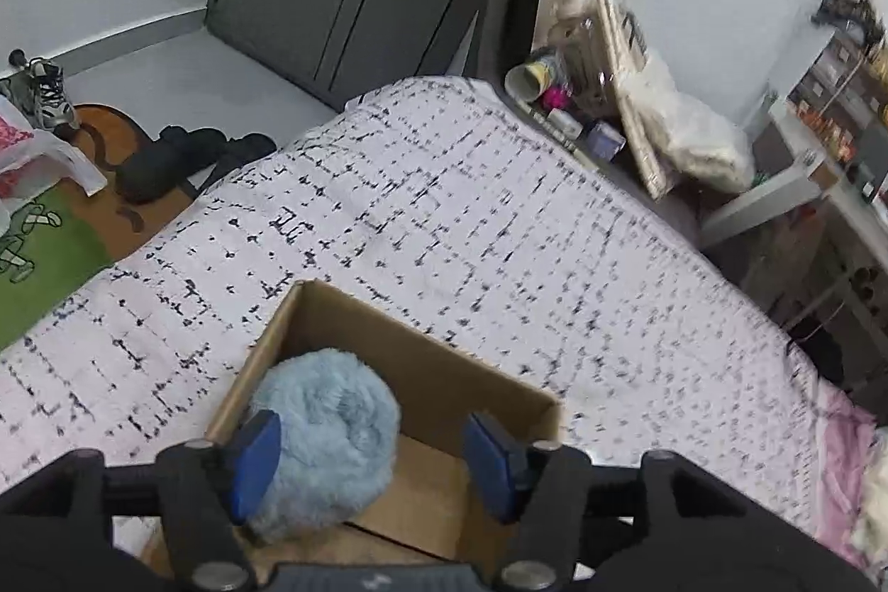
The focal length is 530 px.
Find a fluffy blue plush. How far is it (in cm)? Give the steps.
Location: (339, 412)
Endpoints: (323, 349), (324, 526)
Size in the image = √((324 - 323)² + (526 - 349)²) = 177 px
Actual size ≈ 8.8 cm
Depth = focal length × actual size / size in the image = 530 × 8.8 / 177 = 26.4 cm
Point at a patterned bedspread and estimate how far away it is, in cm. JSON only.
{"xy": [422, 201], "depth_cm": 47.4}
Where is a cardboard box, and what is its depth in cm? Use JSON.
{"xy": [430, 515], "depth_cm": 29.6}
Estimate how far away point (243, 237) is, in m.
0.376
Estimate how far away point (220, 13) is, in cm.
140.1
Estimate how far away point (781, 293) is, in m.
0.830
